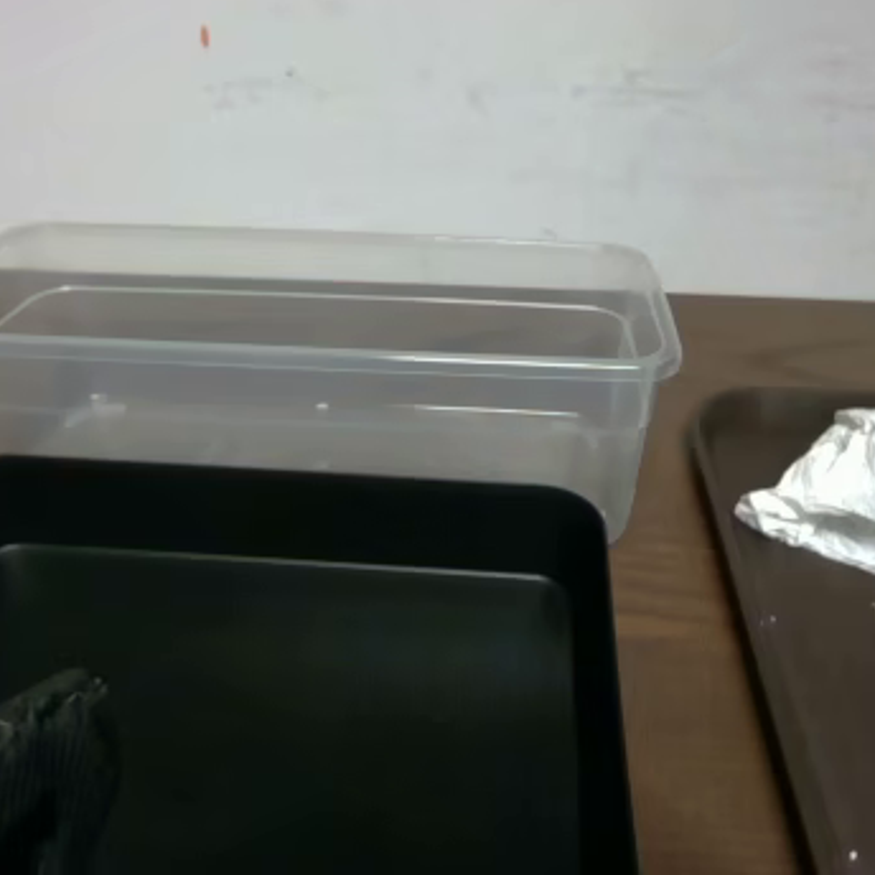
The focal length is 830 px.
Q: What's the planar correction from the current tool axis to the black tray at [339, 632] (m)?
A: Left by 0.062 meters, down by 0.142 meters
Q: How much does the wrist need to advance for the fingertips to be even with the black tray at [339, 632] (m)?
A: 0.178 meters
